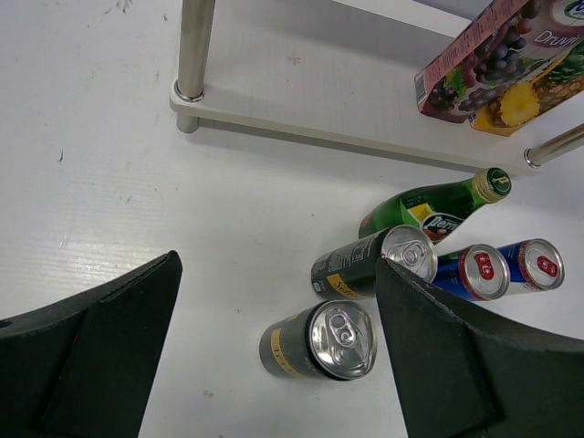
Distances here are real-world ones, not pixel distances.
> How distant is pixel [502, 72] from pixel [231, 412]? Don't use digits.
Seventeen inches.
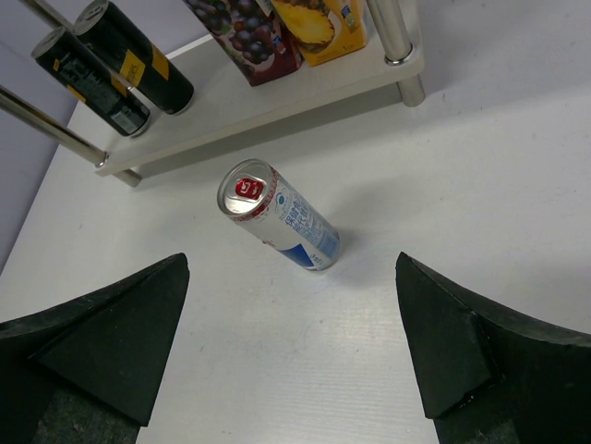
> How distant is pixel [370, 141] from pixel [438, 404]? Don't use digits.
Thirteen inches.
